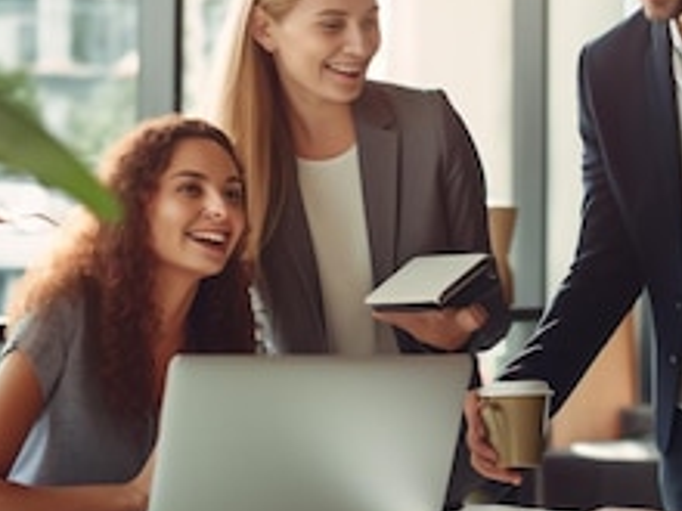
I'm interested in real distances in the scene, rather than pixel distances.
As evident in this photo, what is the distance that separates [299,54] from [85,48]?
25974mm

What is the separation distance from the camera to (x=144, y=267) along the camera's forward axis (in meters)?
2.57

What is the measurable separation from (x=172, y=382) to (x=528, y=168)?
4.72m

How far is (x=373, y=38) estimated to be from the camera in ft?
9.32

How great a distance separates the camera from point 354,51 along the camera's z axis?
2820 mm

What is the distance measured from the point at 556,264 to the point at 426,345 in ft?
12.8

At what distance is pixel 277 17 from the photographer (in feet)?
9.32

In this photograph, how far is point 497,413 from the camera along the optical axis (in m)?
2.24

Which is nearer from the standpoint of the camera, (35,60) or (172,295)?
(172,295)

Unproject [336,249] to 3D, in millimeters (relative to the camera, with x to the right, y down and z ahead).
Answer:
(-7, -9, 2897)

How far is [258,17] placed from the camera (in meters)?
2.85

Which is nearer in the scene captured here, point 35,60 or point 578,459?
point 578,459

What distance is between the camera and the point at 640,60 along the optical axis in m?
2.93

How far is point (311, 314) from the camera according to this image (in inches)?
112

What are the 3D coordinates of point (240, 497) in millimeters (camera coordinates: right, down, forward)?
(-98, 234, 1903)

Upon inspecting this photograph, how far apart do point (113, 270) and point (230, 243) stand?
0.52 feet

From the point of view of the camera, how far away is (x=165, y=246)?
2.57 meters

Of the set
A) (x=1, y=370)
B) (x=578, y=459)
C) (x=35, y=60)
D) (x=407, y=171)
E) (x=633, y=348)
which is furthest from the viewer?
(x=35, y=60)

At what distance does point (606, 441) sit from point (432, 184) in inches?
123

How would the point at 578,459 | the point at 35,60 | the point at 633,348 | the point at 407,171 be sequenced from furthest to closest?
the point at 35,60 > the point at 633,348 > the point at 578,459 > the point at 407,171

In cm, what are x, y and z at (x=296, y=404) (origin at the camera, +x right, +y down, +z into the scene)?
(-4, 14, 188)

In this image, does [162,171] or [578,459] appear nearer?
[162,171]

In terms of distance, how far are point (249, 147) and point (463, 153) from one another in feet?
1.13
